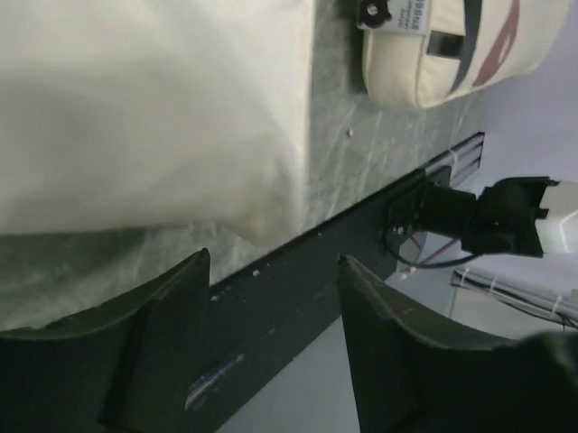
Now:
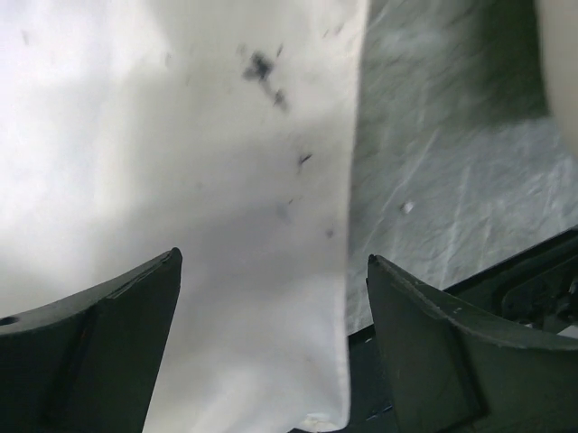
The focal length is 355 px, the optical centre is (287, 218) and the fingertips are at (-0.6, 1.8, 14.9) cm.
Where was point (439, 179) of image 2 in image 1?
[367, 115]
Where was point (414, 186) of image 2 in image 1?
[354, 118]
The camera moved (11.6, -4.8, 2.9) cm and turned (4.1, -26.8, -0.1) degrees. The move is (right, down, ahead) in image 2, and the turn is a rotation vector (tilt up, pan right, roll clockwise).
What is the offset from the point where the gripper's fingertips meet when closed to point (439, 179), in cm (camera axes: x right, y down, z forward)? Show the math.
In image 1: (367, 115)
Lens distortion: small
Corrected for the turn = (367, 115) rotated by (-4.1, 26.8, 0.1) degrees = (575, 120)
Disparity in x = 575 - 439 = 136 px
Pixels from centre = 575 - 287 = 288 px
Depth = (focal length * move right - pixels from centre * move ahead) / disparity = (355 * 11.6 - 288 * 2.9) / 136 = (4118 - 835.2) / 136 = 3282.8 / 136 = 24.1 cm
Right of the camera = (x - centre x) * depth / focal length = (439 - 287) * 24.1 / 355 = 10.3 cm
Down from the camera = (y - centre y) * depth / focal length = (179 - 218) * 24.1 / 355 = -2.6 cm
Offset = (right, down, depth) - fingertips = (10.3, -2.6, 24.1) - (-0.6, 1.8, 14.9) = (10.9, -4.4, 9.2) cm
Between the fingers? no
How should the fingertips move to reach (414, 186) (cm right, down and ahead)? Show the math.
In image 1: (354, 118)
Lens distortion: small
Corrected for the turn = (354, 118) rotated by (-4.1, 26.8, 0.1) degrees = (556, 126)
Disparity in x = 556 - 414 = 142 px
Pixels from centre = 556 - 287 = 269 px
Depth = (focal length * move right - pixels from centre * move ahead) / disparity = (355 * 11.6 - 269 * 2.9) / 142 = (4118 - 780.1) / 142 = 3337.9 / 142 = 23.5 cm
Right of the camera = (x - centre x) * depth / focal length = (414 - 287) * 23.5 / 355 = 8.4 cm
Down from the camera = (y - centre y) * depth / focal length = (186 - 218) * 23.5 / 355 = -2.1 cm
Offset = (right, down, depth) - fingertips = (8.4, -2.1, 23.5) - (-0.6, 1.8, 14.9) = (9.0, -3.9, 8.6) cm
Between the fingers? no
